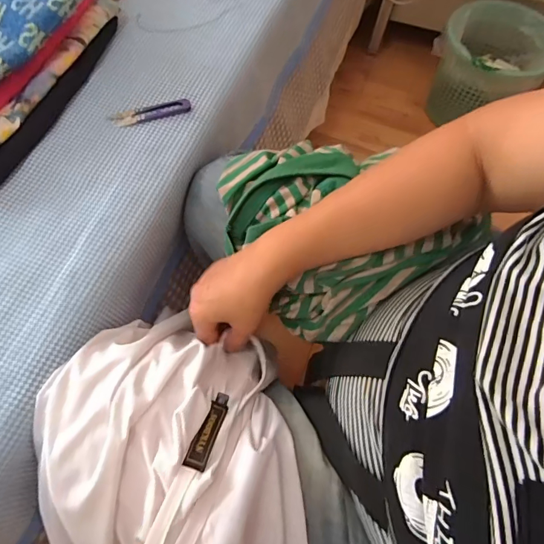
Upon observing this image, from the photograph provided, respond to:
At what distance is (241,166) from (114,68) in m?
0.228

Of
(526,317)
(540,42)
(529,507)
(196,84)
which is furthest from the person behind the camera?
(540,42)

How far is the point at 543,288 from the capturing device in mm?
238

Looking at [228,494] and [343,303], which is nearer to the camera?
[228,494]

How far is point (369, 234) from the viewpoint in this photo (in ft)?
1.251

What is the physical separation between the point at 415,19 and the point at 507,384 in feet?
3.889

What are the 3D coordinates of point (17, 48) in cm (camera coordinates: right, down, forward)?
(-28.9, -25.4, 43.2)

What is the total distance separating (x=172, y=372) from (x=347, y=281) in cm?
18.0

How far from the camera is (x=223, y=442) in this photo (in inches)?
14.10

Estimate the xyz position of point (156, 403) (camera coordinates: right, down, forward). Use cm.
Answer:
(-9.8, 10.8, 35.5)

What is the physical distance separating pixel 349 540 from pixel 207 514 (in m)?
0.123

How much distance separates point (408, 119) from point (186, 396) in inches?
40.85

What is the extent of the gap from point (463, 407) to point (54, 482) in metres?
0.317

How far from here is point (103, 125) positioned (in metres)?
0.475

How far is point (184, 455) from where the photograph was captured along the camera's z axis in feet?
1.112

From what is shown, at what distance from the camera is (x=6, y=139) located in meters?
0.433

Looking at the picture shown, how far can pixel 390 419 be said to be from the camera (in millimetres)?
313

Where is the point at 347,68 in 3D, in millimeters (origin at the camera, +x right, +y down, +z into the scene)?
(217, -599, 1189)

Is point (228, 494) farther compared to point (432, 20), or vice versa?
point (432, 20)

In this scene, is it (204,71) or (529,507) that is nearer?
(529,507)

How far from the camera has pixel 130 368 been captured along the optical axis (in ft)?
1.223

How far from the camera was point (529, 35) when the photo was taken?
98.1 centimetres

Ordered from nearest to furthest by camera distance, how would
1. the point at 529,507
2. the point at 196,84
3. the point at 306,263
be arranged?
the point at 529,507 → the point at 306,263 → the point at 196,84
